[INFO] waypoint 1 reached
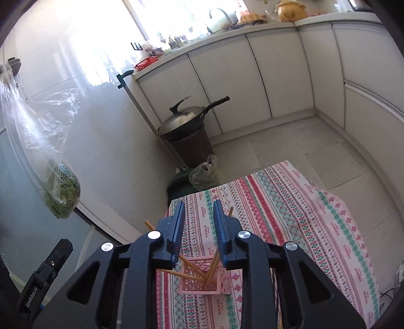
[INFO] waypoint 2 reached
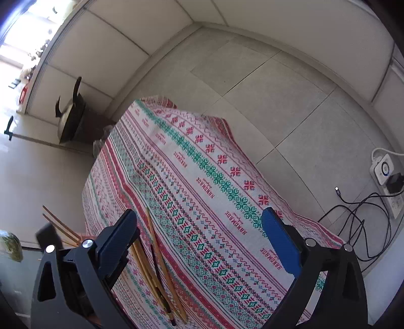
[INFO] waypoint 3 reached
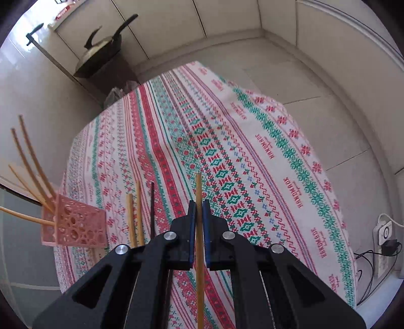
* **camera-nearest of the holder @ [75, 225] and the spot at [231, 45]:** holder @ [75, 225]
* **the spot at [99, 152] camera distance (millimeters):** 279
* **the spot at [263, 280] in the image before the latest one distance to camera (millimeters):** 156
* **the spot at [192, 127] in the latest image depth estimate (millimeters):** 221
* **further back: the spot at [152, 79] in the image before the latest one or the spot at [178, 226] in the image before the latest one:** spot at [152, 79] in the image before the latest one
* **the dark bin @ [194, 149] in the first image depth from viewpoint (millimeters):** 945
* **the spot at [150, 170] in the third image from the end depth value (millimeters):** 866
